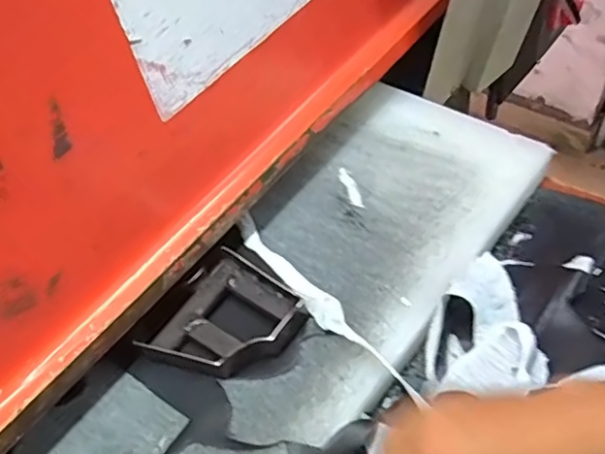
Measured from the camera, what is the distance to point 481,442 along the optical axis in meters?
0.309

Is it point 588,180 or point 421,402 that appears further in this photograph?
point 588,180

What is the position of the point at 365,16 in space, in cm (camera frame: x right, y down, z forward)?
(6.8, -22.9, 64.2)

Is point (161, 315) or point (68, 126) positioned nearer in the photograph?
point (68, 126)

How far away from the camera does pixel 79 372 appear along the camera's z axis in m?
0.459

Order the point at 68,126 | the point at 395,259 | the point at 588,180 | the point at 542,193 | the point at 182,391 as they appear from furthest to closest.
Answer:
1. the point at 588,180
2. the point at 542,193
3. the point at 395,259
4. the point at 182,391
5. the point at 68,126

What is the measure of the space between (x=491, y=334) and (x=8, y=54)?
42.7 cm

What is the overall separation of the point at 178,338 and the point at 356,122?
1.047 ft

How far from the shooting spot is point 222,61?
0.470 meters

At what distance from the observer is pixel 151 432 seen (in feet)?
1.570

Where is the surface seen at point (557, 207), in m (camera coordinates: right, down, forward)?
(0.261, -0.020, 0.603)

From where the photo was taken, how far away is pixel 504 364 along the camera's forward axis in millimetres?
496

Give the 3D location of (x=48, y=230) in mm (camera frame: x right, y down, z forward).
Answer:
(-177, 2, 411)

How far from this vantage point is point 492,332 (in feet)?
1.710

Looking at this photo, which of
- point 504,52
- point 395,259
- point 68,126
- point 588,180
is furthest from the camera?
point 588,180

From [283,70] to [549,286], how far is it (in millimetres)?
372

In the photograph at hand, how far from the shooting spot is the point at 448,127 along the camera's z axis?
0.650 meters

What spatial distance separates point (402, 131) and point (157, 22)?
334mm

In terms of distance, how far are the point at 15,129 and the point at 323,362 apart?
11.59 inches

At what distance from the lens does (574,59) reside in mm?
1830

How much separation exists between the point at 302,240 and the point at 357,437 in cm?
19.9

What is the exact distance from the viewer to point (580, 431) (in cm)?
30.7

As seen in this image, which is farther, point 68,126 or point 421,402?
point 421,402
